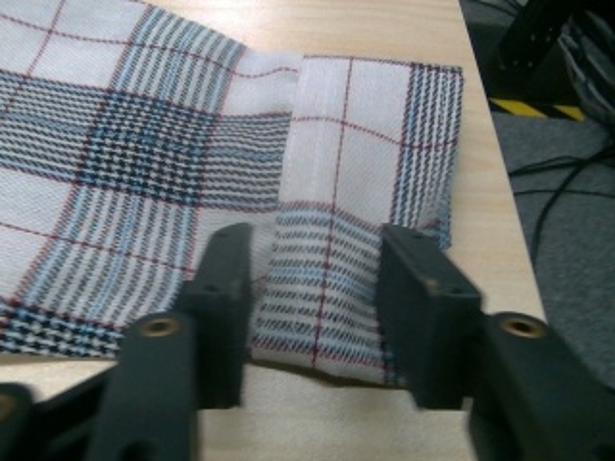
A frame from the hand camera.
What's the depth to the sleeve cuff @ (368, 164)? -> 130 mm
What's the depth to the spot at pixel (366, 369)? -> 103 mm
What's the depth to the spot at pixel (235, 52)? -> 155 mm
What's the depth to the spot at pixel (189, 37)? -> 154 mm
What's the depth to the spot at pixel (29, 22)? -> 148 mm
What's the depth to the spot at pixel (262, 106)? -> 144 mm
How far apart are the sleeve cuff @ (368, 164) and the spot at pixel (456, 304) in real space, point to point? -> 68 mm
